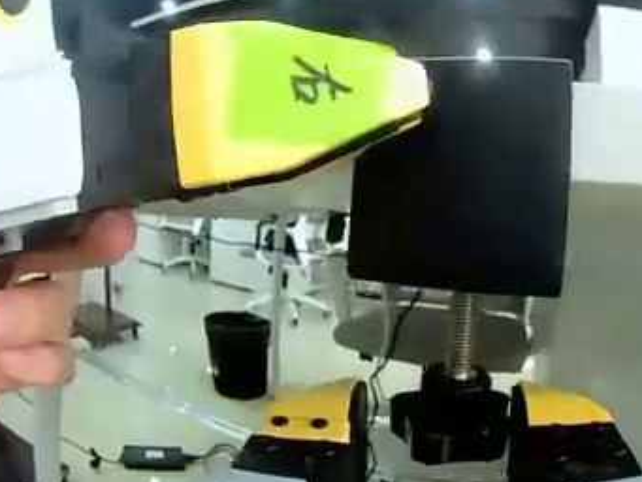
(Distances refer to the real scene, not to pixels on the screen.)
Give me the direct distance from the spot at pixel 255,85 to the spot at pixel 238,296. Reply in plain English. Best guess: 9.2 feet.
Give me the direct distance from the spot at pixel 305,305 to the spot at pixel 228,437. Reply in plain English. Best guess: 4.9 feet.
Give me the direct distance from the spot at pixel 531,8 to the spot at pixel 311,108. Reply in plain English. Best guess: 12.5 feet.
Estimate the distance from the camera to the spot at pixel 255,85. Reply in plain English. I'd say 0.2 feet.
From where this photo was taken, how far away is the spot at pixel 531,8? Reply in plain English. Depth: 8.9 feet.
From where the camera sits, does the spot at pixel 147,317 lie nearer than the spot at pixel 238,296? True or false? true
